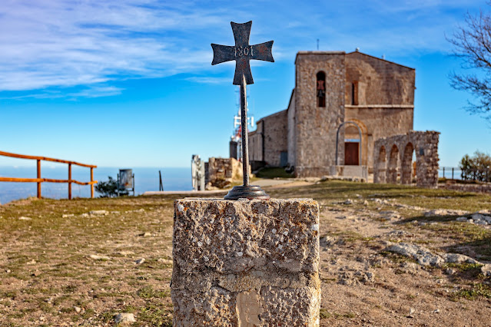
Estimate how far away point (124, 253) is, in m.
5.186
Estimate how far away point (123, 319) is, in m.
3.145
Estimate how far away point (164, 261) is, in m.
4.859
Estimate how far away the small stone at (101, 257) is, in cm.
491.0
